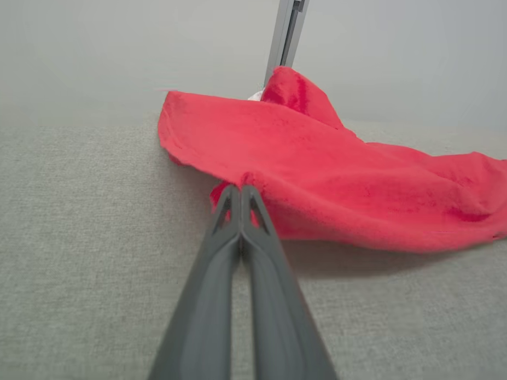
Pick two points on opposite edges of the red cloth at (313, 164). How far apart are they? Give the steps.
Actual span ≈ 33.8 cm
Endpoints: (164, 102), (492, 239)
Apparent span = √((492 − 164)² + (239 − 102)²) = 355 px
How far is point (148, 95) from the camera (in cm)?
61.7
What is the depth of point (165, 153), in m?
0.260
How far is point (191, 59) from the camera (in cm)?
58.5
